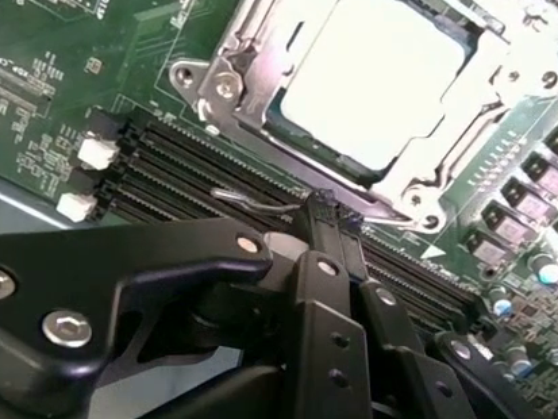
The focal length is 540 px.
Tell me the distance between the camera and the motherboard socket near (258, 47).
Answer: 15.1 cm
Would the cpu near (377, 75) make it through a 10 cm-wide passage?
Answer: yes
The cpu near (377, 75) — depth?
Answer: 15.2 cm
